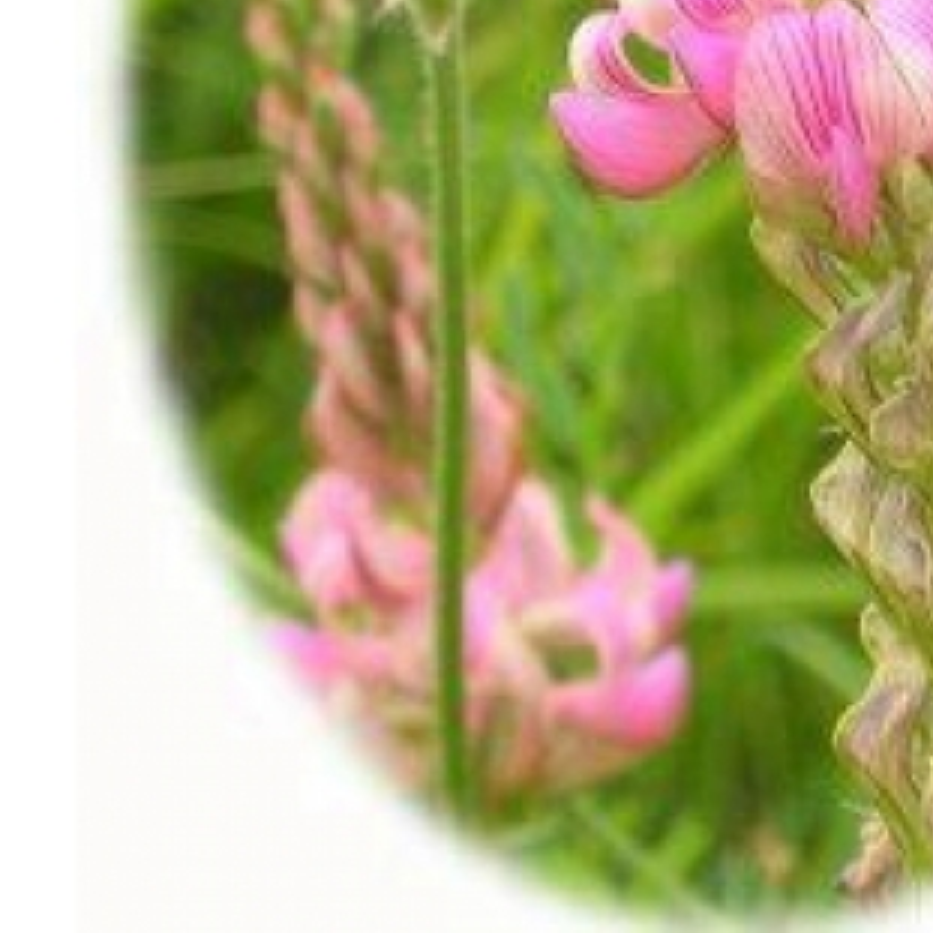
> Along the viewing direction, how far away is the green stem seen at x=448, y=409?
[1] 11.4 inches [2] 46.0 inches [3] 28.9 inches [4] 18.2 inches
1
